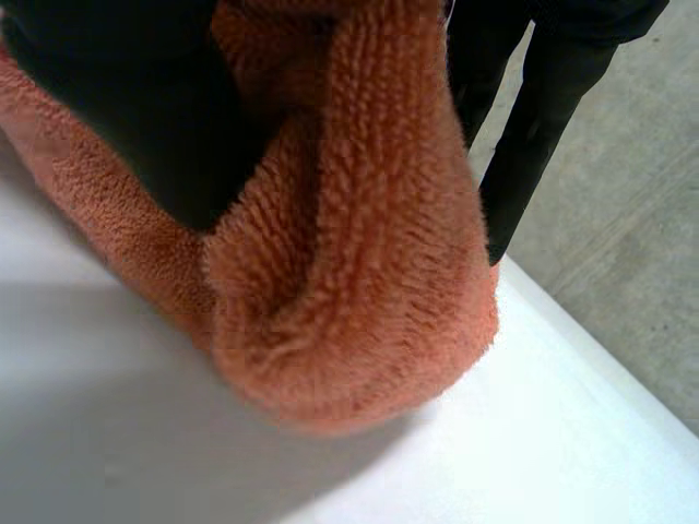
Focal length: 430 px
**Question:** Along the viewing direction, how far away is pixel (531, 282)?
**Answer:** Roughly 57.5 cm

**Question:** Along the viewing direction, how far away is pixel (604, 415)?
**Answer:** Roughly 30.7 cm

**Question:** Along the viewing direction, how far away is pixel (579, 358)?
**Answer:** Roughly 39.5 cm

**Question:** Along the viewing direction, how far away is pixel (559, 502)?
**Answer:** Roughly 17.8 cm

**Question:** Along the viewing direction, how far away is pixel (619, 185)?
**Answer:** Roughly 54.2 cm

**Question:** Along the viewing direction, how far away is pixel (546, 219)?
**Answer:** Roughly 59.5 cm

